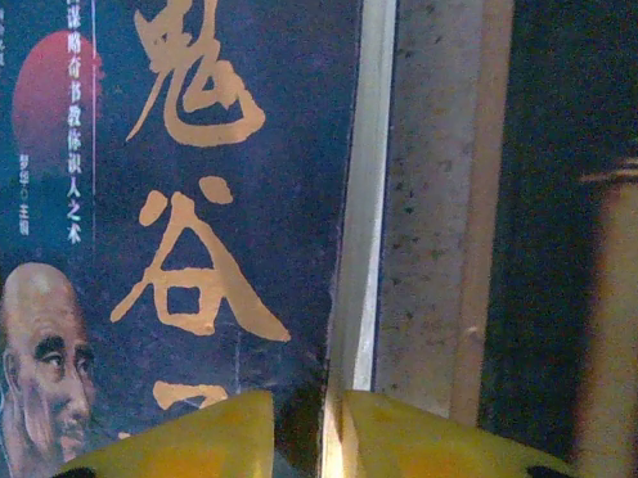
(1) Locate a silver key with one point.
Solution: Not in view
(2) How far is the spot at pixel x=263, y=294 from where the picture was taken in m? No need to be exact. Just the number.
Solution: 0.09
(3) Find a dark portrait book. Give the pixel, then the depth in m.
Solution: x=144, y=172, 0.10 meters
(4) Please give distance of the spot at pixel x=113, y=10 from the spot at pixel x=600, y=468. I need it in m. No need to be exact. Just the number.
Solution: 0.13
